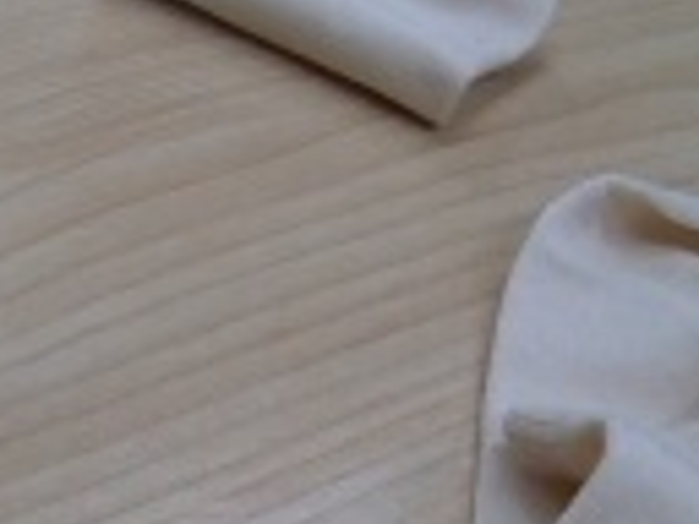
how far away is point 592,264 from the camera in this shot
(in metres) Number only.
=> 0.215
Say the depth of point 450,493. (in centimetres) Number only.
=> 17.1
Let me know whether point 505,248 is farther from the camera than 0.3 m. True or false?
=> False
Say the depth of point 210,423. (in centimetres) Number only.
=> 16.6
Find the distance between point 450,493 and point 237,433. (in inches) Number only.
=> 1.2
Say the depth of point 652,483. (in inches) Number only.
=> 6.5
